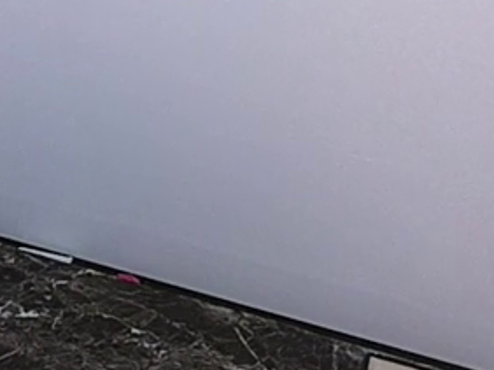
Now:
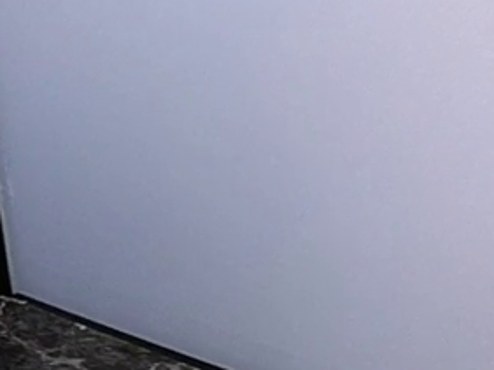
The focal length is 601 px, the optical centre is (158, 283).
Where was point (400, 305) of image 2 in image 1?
[100, 135]
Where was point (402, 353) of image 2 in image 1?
[107, 185]
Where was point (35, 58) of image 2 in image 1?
out of view
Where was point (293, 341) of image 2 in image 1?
[2, 182]
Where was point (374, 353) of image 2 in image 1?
[80, 187]
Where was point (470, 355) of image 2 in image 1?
[177, 183]
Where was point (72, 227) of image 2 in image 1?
out of view
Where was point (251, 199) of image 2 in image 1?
out of view
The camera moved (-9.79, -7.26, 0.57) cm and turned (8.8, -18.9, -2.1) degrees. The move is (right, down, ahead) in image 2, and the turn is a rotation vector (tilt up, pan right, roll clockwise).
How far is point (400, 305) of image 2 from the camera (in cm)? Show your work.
In image 1: (100, 135)
Lens distortion: too large to triangulate
Estimated depth ≈ 53.8 cm
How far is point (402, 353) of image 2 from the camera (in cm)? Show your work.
In image 1: (107, 185)
Lens distortion: too large to triangulate
Estimated depth ≈ 55.4 cm
